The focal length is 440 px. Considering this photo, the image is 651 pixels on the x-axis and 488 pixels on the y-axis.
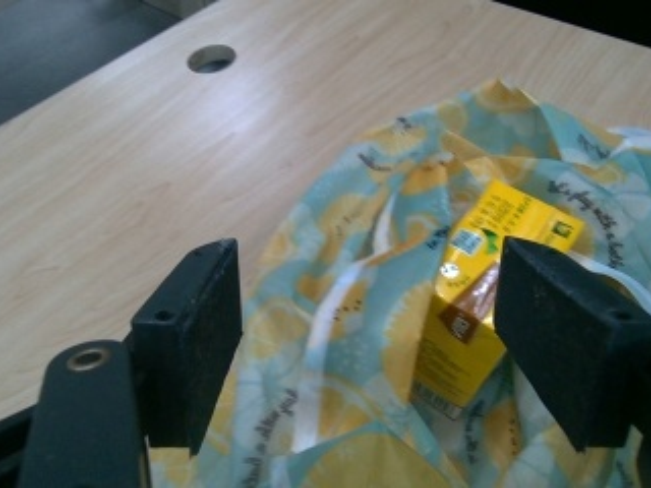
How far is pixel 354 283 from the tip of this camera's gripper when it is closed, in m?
0.050

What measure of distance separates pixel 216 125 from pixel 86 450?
1.192 feet

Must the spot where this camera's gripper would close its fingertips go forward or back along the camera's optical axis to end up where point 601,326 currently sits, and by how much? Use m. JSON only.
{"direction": "back", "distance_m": 0.046}

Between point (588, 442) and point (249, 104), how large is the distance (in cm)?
37.6

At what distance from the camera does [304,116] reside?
1.248ft

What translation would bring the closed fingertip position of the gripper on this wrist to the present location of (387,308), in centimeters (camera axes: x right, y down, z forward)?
(1.3, 1.5, 4.3)

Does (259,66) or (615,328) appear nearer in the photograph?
(615,328)

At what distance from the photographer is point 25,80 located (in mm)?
1429

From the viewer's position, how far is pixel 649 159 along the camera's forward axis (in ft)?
0.728

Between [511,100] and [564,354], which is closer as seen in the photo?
[564,354]

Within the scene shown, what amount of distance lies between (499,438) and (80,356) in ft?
0.711

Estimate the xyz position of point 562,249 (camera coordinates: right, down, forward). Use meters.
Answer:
(0.089, 0.002, 0.165)

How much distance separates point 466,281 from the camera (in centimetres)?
15.9

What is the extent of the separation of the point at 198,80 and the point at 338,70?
13.4 cm

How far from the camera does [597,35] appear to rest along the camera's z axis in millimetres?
419

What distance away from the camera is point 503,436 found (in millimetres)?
224

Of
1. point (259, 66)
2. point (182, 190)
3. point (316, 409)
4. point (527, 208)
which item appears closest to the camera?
point (316, 409)

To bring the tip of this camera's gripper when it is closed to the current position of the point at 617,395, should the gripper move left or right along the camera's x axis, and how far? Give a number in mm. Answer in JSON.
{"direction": "right", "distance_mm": 37}

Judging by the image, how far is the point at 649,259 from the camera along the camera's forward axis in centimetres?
19.4

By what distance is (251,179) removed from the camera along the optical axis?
0.342 m

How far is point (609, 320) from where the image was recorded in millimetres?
67

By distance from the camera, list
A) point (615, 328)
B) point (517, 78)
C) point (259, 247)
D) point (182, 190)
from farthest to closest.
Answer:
point (517, 78)
point (182, 190)
point (259, 247)
point (615, 328)

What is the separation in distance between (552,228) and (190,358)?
0.492ft

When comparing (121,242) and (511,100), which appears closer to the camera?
(511,100)

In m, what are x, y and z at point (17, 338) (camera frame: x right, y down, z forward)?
(-0.196, 0.060, 0.277)

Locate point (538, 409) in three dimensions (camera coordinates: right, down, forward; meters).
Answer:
(0.101, 0.079, 0.209)

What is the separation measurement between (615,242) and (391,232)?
0.102 metres
